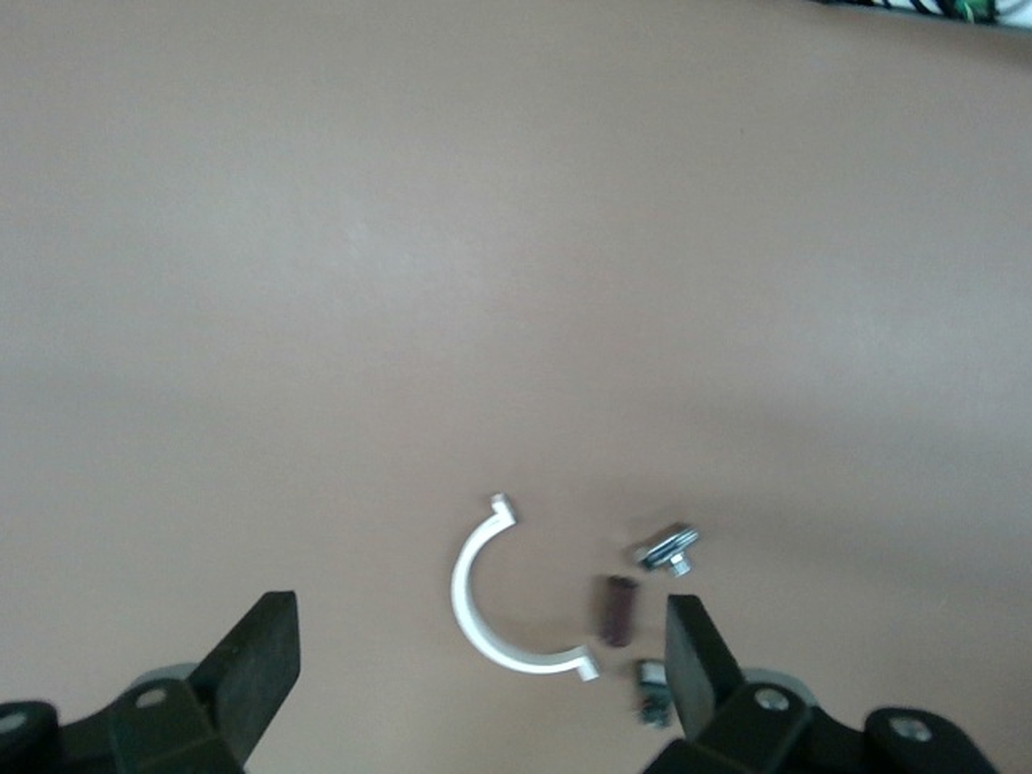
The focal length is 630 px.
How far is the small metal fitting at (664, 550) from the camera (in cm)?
61.5
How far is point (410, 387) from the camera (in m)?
0.602
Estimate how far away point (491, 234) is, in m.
0.581
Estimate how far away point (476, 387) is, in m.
0.598
